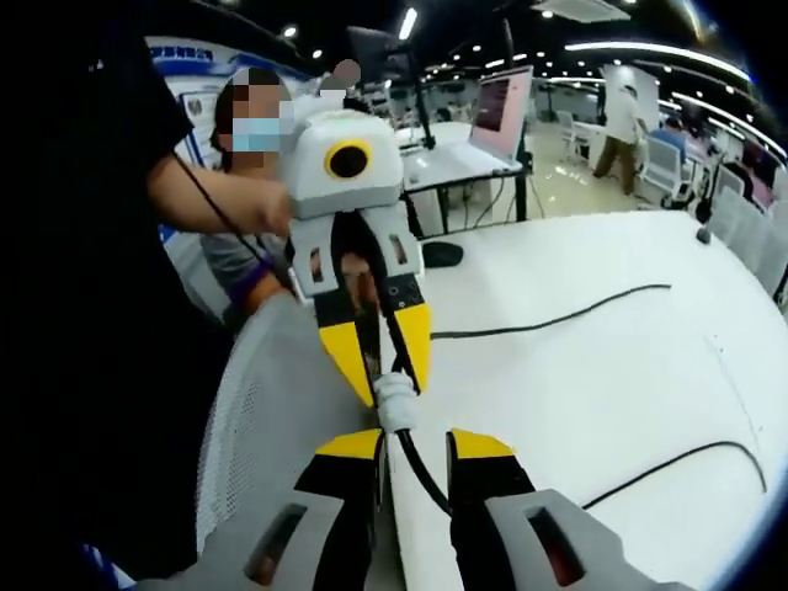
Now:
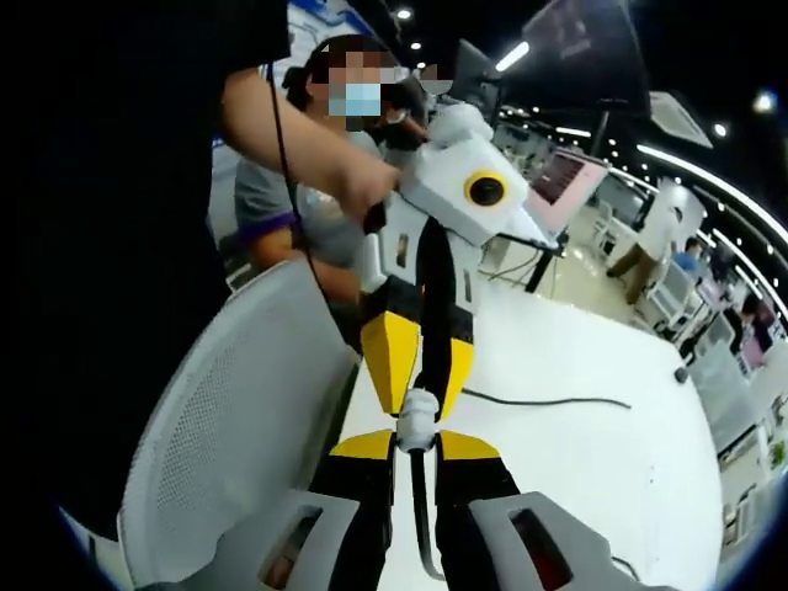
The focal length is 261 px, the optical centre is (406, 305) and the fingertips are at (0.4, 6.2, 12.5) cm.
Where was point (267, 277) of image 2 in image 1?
[255, 322]
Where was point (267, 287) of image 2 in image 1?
[259, 331]
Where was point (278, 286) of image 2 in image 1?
[268, 326]
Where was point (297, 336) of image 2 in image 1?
[308, 362]
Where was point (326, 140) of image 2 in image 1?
[243, 186]
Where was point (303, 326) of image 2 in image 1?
[308, 350]
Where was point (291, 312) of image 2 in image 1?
[290, 342]
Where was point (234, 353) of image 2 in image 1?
[253, 403]
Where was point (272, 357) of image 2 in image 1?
[291, 391]
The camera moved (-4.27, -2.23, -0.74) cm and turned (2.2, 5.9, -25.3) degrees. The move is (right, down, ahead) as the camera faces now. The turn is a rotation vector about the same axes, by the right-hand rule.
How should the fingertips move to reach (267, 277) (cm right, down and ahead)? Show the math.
Same point in image 1: (255, 322)
Lens distortion: too large to triangulate
Depth by eye ≈ 24.7 cm
Right of the camera ≈ -14.6 cm
Down from the camera ≈ -3.0 cm
From the fingertips = (right, down, depth) − fingertips = (-14.6, -3.0, 24.7) − (0.4, 6.2, 12.5) = (-15.0, -9.2, 12.2) cm
Between the fingers? no
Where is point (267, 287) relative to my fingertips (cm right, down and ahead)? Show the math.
Same point in image 1: (259, 331)
Lens distortion: too large to triangulate
Depth by eye ≈ 24.6 cm
Right of the camera ≈ -14.5 cm
Down from the camera ≈ -1.9 cm
From the fingertips = (right, down, depth) − fingertips = (-14.5, -1.9, 24.6) − (0.4, 6.2, 12.5) = (-14.9, -8.1, 12.1) cm
Between the fingers? no
